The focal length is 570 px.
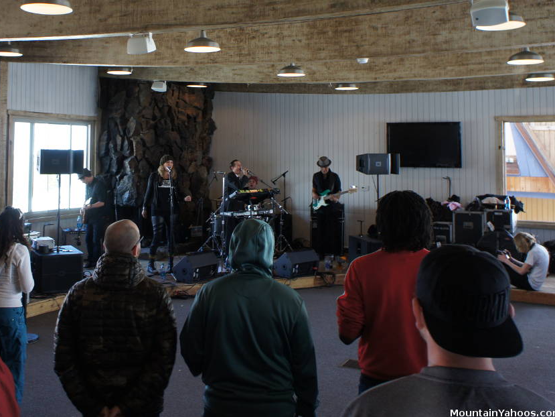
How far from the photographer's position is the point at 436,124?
1049cm

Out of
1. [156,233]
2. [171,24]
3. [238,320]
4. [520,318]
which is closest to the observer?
[238,320]

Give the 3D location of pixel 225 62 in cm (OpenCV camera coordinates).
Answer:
(-67, -186, 726)

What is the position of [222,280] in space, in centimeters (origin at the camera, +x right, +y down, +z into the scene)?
(-22, 29, 229)

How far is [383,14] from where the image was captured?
6467mm

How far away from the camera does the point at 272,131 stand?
1166 cm

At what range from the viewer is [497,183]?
33.4ft

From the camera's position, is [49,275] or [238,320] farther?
[49,275]

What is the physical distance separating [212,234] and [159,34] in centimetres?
335

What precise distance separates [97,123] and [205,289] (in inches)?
338

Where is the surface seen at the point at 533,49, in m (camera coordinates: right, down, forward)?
(3.48, -2.16, 7.77)

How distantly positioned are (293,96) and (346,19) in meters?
4.83

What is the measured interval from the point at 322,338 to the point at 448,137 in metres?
5.88

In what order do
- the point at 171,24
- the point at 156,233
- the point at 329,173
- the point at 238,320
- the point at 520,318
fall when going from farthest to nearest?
the point at 329,173, the point at 156,233, the point at 520,318, the point at 171,24, the point at 238,320

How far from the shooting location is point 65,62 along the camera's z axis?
765cm

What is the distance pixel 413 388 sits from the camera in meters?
1.08

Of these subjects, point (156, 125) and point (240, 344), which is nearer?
point (240, 344)

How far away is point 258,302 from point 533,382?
3431mm

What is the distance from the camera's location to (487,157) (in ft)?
33.7

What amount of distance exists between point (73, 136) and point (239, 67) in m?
3.10

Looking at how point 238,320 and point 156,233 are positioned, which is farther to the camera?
point 156,233

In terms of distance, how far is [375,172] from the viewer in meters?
9.34

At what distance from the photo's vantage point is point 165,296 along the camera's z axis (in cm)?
241
